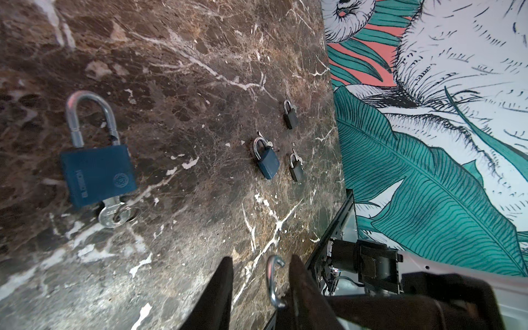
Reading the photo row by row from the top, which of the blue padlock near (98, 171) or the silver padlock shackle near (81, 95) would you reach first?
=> The silver padlock shackle.
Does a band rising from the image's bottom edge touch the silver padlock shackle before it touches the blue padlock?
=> No.
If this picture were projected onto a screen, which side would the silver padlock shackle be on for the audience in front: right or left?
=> Left.
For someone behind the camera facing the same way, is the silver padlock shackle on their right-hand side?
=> No.
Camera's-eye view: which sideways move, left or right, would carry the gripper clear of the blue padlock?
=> Right.
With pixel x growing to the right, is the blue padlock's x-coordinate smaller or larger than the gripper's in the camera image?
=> Smaller.
